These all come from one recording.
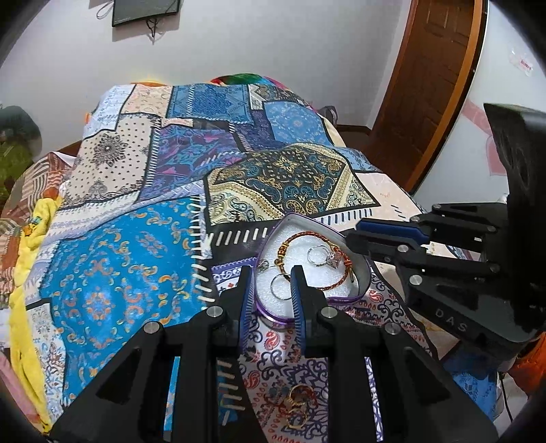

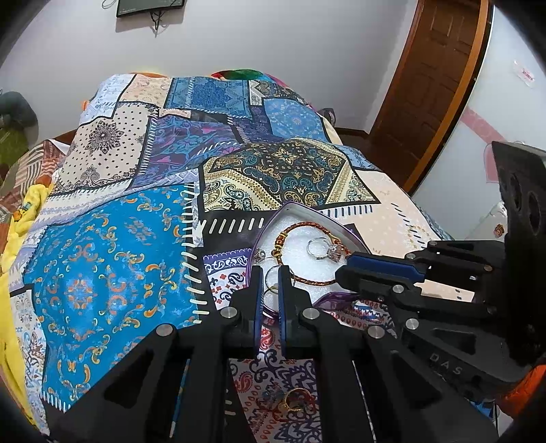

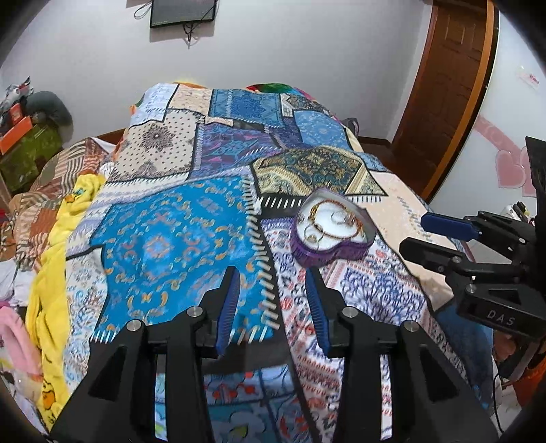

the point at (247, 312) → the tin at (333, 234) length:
0.128 meters.
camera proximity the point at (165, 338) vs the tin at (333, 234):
The point at (165, 338).
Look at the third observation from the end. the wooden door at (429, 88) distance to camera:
1.146 meters.
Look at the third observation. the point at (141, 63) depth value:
0.852 meters.
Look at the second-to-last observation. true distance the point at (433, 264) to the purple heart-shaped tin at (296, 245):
0.109 meters.
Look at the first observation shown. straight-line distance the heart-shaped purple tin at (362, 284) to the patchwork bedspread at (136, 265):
0.219 meters.
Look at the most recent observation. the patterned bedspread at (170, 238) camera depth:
0.239 meters.
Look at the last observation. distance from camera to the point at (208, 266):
0.208 meters.
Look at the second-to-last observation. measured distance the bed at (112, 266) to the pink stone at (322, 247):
0.194 meters.
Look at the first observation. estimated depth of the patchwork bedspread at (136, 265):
0.180 meters.
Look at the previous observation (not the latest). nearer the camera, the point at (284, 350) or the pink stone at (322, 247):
The point at (284, 350).
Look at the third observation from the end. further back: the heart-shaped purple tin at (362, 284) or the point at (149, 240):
The point at (149, 240).
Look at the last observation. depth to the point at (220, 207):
0.290 meters.
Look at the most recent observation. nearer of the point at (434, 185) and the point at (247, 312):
The point at (247, 312).
